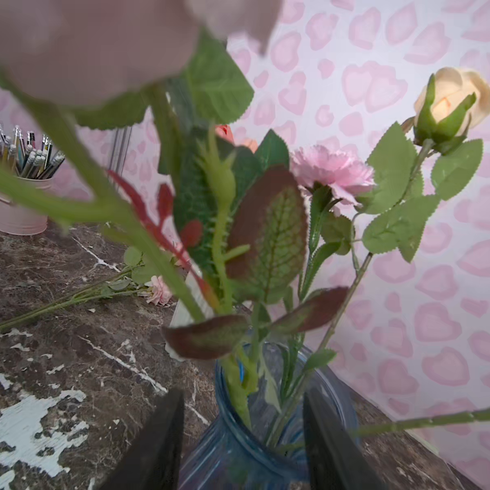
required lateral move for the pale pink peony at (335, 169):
right
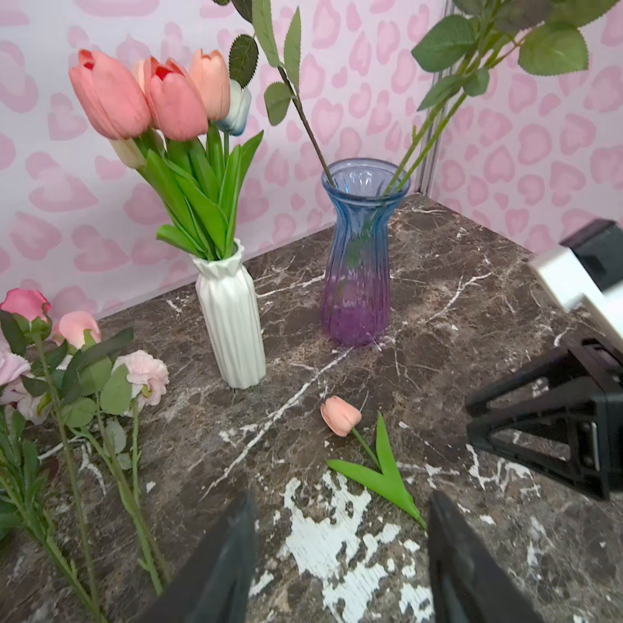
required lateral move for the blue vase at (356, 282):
right
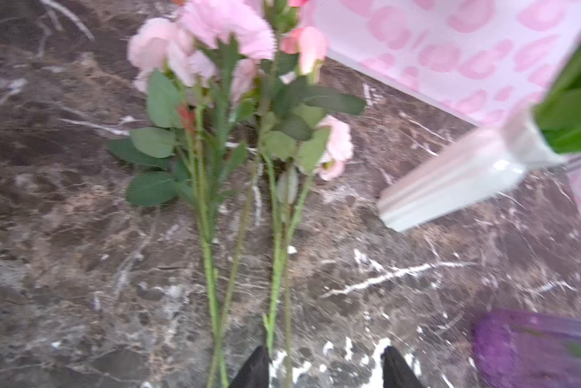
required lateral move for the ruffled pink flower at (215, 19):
left
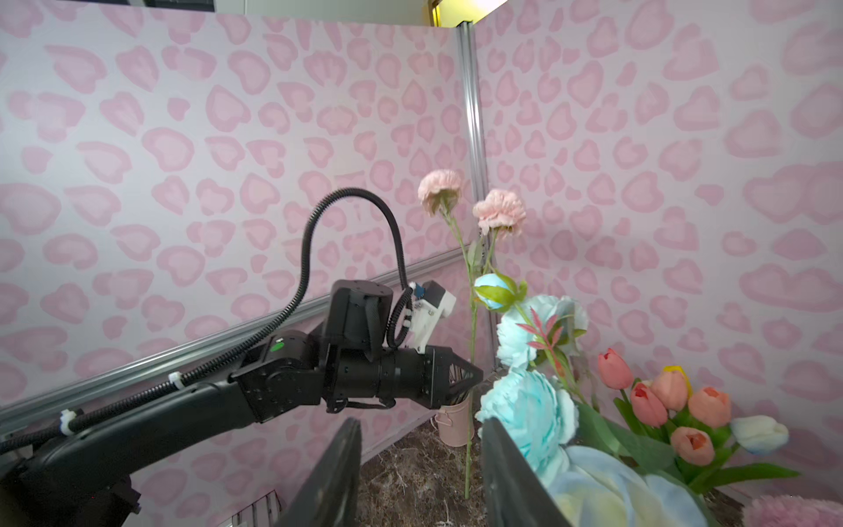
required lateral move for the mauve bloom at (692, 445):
right
